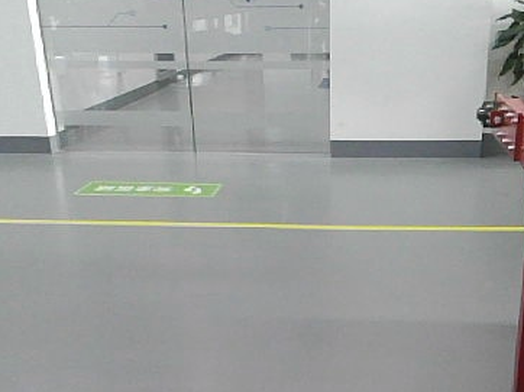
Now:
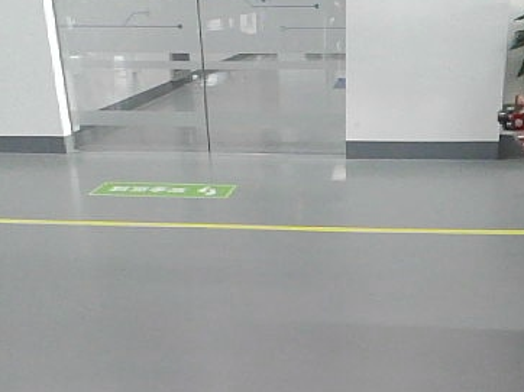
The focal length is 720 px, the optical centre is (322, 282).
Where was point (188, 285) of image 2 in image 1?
[175, 282]
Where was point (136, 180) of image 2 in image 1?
[122, 179]
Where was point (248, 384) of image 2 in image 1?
[234, 377]
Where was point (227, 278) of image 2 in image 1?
[214, 275]
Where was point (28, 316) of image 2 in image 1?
[15, 313]
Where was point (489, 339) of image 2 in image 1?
[471, 332]
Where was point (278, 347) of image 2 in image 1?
[264, 342]
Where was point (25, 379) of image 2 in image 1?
[13, 375]
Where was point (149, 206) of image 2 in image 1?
[135, 205]
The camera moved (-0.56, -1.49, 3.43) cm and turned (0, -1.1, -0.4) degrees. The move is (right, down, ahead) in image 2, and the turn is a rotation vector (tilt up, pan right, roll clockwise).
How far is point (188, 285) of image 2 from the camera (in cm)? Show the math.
In image 1: (175, 282)
Lens distortion: small
Corrected for the turn = (175, 282) rotated by (0, 1.1, 0.4) degrees = (189, 281)
Parallax in y = 281 − 285 = -4 px, too small to triangulate
Depth by eye ≈ 252.3 cm
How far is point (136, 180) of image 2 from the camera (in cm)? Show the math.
In image 1: (122, 179)
Lens distortion: small
Corrected for the turn = (122, 179) rotated by (0, 1.1, 0.4) degrees = (138, 178)
Parallax in x = 138 − 136 = 2 px, too small to triangulate
Depth by eye ≈ 389.0 cm
